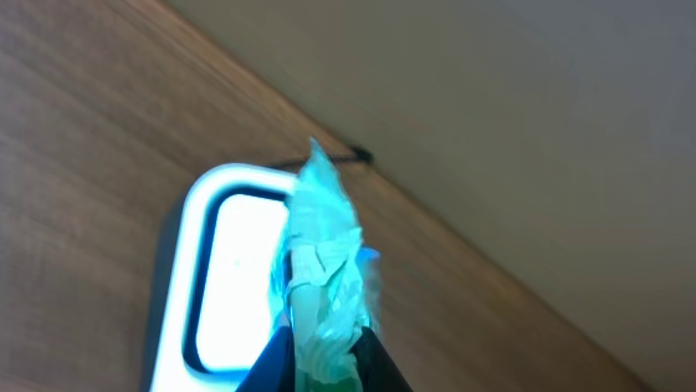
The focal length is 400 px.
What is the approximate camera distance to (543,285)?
0.430 metres

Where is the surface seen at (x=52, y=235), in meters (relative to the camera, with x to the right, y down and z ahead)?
(-0.151, 0.020, 0.196)

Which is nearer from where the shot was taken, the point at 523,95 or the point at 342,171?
the point at 523,95

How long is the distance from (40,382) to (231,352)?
9.6cm

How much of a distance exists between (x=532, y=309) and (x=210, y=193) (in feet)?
1.304

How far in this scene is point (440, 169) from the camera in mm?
332

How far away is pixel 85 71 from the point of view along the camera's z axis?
0.738 ft

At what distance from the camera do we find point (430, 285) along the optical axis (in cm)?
35.6

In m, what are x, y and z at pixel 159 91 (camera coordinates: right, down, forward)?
(-0.120, -0.067, 0.250)

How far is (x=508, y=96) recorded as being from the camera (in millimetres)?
252

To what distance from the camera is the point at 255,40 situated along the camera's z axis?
0.279 m

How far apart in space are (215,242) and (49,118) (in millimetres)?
130

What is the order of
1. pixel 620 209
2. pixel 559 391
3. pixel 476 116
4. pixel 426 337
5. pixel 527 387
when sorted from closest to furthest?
pixel 476 116 < pixel 620 209 < pixel 426 337 < pixel 527 387 < pixel 559 391

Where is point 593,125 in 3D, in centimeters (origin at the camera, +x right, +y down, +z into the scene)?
(14.7, -4.3, 24.9)

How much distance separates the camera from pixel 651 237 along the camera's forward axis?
12.47 inches

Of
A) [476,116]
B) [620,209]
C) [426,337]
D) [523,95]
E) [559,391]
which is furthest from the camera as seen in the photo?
[559,391]

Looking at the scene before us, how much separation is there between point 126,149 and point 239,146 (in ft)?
0.238

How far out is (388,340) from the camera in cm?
31.2

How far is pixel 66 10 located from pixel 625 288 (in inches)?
19.39

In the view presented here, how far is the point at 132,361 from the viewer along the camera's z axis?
8.05 inches

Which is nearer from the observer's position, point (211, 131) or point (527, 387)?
point (211, 131)

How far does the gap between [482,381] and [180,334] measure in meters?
0.301
